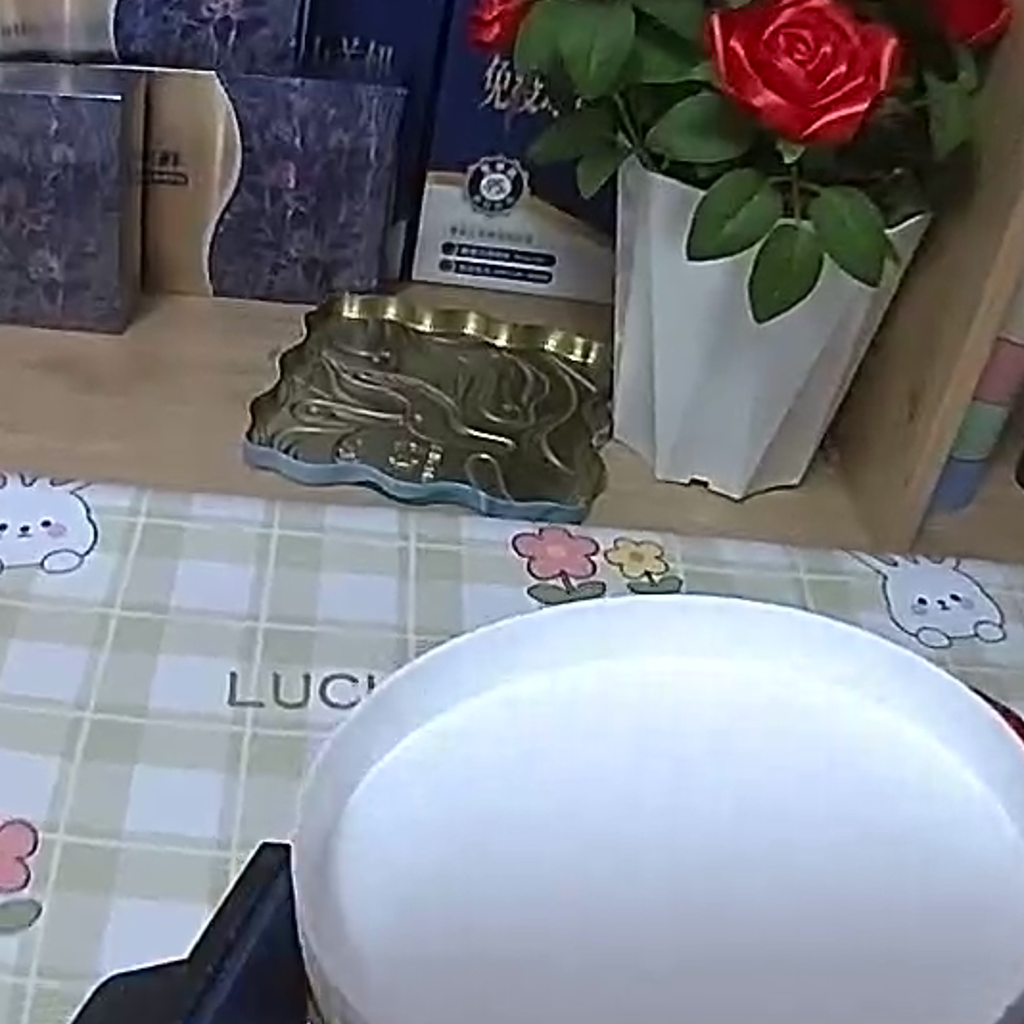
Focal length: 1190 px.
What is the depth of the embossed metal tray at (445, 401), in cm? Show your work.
True span: about 21.1 cm
Edges: (271, 376), (609, 420)
Apparent span = sqrt((609 - 271)^2 + (420 - 376)^2) = 341 px
Distance from the camera = focal length * true span / apparent span = 1190 * 21.1 / 341 = 73.6 cm
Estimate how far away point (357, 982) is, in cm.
8.8
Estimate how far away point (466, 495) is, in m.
0.62
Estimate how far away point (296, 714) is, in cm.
45.3
